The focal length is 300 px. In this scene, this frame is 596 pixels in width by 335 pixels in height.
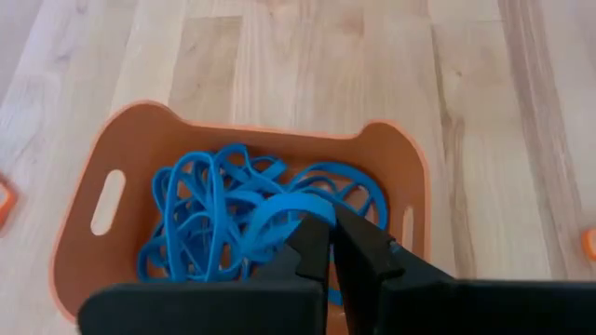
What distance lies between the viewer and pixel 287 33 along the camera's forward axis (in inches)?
8.83

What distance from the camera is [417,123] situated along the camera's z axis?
0.19 m

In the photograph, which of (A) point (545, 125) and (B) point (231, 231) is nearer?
(B) point (231, 231)

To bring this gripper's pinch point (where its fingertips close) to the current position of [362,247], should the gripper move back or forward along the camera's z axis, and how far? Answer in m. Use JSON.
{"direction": "back", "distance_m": 0.037}

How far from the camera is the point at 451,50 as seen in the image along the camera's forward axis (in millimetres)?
204

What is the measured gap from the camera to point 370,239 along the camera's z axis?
76 millimetres

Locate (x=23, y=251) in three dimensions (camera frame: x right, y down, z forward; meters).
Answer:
(-0.180, 0.053, 0.195)

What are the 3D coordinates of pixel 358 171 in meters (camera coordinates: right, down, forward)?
(0.032, 0.001, 0.166)

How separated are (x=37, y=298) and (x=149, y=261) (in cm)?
8.3

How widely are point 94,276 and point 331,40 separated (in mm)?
202

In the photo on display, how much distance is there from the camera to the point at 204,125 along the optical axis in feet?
0.54

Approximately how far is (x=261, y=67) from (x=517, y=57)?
17.2 cm

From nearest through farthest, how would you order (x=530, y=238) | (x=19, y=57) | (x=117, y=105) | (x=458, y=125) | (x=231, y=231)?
(x=231, y=231), (x=530, y=238), (x=458, y=125), (x=117, y=105), (x=19, y=57)

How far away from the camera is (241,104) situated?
210mm

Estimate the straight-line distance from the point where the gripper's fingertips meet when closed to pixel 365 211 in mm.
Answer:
64

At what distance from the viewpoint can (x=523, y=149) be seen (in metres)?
0.18

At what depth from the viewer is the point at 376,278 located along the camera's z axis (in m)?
0.06

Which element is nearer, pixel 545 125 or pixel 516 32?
pixel 545 125

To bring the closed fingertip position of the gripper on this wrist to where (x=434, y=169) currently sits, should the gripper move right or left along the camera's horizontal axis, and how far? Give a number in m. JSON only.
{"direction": "right", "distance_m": 0.070}

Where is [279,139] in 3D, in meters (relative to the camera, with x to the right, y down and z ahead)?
(-0.011, -0.017, 0.161)

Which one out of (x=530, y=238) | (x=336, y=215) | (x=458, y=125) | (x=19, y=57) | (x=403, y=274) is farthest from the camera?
(x=19, y=57)

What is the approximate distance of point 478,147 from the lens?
0.594 feet

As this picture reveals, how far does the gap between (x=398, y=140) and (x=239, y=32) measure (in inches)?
6.41

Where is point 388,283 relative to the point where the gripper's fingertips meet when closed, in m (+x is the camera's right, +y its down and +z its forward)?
(0.007, 0.002, -0.053)

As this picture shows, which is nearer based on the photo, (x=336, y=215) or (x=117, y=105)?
(x=336, y=215)

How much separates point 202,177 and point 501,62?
0.663 ft

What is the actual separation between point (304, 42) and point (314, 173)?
0.350 ft
